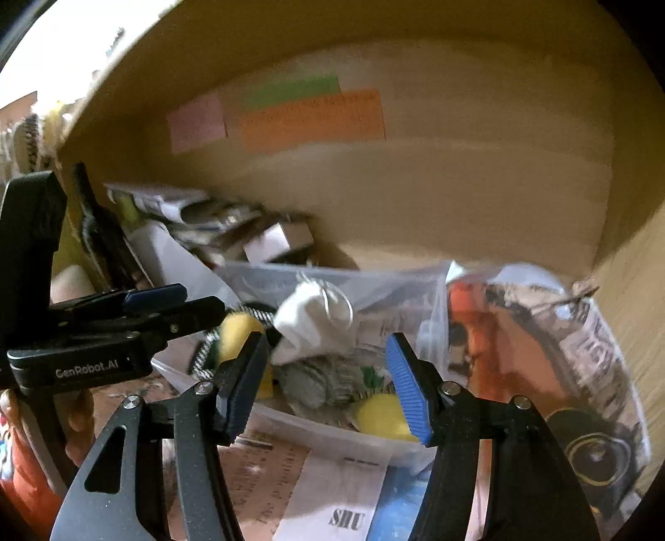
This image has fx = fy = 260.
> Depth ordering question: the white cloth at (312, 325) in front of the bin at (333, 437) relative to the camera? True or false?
False
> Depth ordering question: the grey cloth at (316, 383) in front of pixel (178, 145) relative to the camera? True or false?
True
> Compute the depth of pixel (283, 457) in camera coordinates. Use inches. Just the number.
6.7
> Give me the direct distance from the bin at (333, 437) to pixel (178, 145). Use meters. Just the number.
0.499
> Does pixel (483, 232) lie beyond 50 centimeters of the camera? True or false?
False
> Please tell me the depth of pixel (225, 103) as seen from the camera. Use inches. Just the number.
11.9
